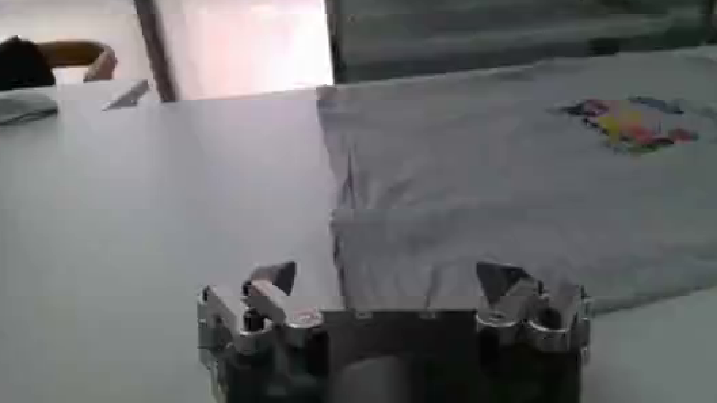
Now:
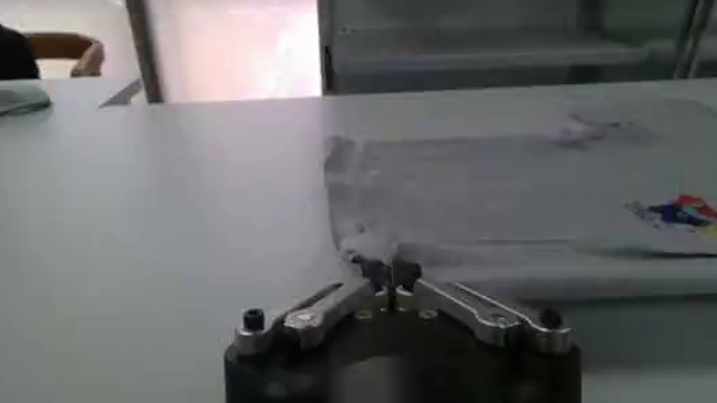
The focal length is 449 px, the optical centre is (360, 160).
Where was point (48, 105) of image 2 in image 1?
[55, 110]
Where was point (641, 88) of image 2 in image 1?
[666, 57]
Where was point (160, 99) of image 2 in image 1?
[173, 98]
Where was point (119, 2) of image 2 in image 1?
[130, 7]
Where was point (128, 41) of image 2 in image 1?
[139, 45]
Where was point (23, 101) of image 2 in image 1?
[30, 108]
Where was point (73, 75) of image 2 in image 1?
[86, 80]
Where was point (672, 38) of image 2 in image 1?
[697, 6]
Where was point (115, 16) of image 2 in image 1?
[127, 21]
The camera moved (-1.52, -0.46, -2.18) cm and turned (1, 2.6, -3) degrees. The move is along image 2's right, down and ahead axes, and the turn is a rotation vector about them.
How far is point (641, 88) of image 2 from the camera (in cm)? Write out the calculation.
Match in image 1: (666, 57)
Lens distortion: small
Without the rotation = (666, 57) rotated by (-1, -2.6, 3) degrees = (641, 83)
Parallax in y = 83 − 88 = -5 px, too small to triangulate
Depth ≈ 70.4 cm
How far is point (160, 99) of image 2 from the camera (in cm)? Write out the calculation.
Match in image 1: (173, 98)
Lens distortion: small
Without the rotation = (173, 98) rotated by (-1, -2.6, 3) degrees = (153, 94)
Parallax in x = 153 − 160 = -7 px, too small to triangulate
Depth ≈ 179.0 cm
